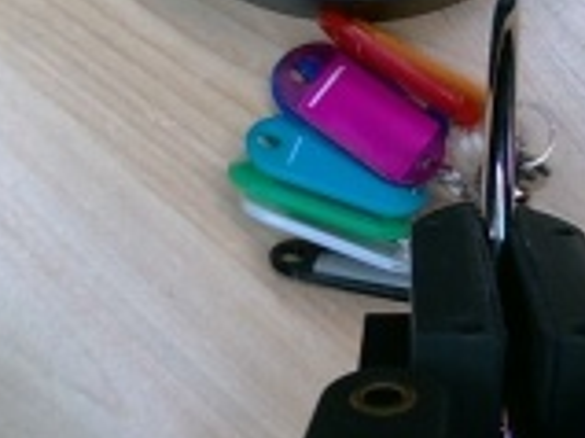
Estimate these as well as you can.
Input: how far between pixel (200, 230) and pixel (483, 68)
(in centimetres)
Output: 8.7
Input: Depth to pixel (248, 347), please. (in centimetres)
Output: 21.9
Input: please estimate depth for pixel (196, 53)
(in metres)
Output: 0.216
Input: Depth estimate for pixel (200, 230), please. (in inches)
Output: 8.6
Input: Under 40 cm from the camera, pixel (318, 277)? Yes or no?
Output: yes
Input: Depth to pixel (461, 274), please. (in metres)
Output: 0.092
